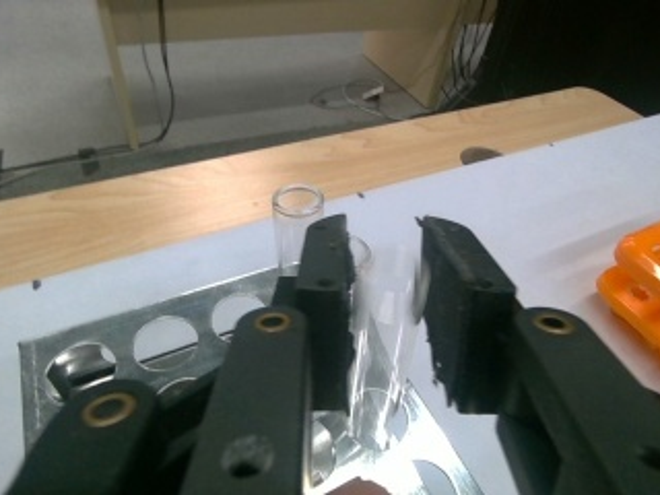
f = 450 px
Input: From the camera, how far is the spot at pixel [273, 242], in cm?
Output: 27.4 centimetres
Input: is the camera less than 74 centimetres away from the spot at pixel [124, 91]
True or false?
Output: False
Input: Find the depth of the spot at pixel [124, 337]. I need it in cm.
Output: 13.5 centimetres
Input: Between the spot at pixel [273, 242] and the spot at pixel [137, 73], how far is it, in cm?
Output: 168.9 centimetres
